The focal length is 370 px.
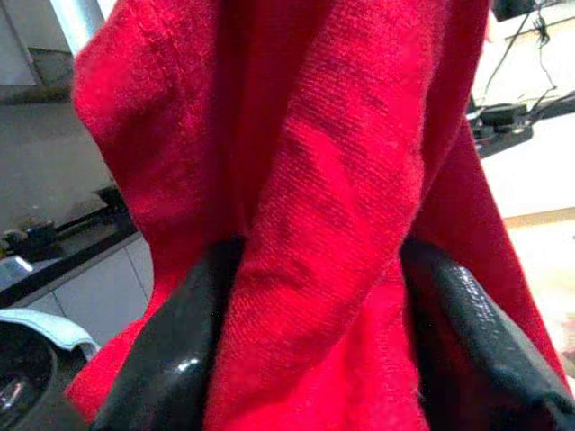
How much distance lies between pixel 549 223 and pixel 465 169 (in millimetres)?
497

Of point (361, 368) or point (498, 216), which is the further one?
point (498, 216)

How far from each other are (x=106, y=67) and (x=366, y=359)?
76 millimetres

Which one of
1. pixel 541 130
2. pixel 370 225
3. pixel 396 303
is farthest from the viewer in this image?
pixel 541 130

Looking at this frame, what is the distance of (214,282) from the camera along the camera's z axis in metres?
0.073

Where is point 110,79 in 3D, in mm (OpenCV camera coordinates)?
(-36, -28, 74)

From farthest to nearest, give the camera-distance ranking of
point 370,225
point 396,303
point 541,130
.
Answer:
1. point 541,130
2. point 396,303
3. point 370,225

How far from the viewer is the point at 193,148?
8.4 centimetres

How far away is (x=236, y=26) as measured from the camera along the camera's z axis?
0.075 meters

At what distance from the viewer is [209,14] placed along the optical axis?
0.074 meters

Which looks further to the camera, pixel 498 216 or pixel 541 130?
pixel 541 130

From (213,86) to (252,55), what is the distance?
0.037 ft

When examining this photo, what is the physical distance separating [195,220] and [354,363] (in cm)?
5.1

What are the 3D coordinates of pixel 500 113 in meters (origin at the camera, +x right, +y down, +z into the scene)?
(0.426, -0.203, 0.719)

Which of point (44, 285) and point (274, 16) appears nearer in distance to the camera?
point (274, 16)

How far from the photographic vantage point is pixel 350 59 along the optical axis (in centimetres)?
5.4

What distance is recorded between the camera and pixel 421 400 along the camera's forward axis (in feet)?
0.233

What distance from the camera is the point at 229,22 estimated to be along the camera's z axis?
0.074 meters

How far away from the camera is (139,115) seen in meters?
0.078

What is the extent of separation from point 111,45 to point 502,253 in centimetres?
10.2

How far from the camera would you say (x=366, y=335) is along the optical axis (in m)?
0.068

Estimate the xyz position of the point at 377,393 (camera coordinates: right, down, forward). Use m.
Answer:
(0.015, 0.030, 0.061)

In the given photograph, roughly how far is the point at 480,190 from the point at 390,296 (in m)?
0.035
